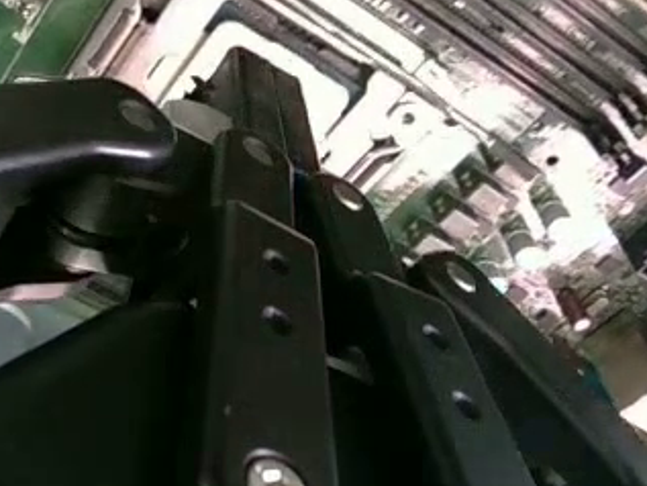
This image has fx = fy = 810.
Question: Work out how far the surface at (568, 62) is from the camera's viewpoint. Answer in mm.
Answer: 204 mm

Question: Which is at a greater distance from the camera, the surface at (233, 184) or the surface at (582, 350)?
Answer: the surface at (582, 350)

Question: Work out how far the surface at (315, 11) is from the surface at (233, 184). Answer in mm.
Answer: 94 mm

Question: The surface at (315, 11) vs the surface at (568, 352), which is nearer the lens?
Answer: the surface at (315, 11)

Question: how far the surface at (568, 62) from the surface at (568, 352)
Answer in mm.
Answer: 102 mm

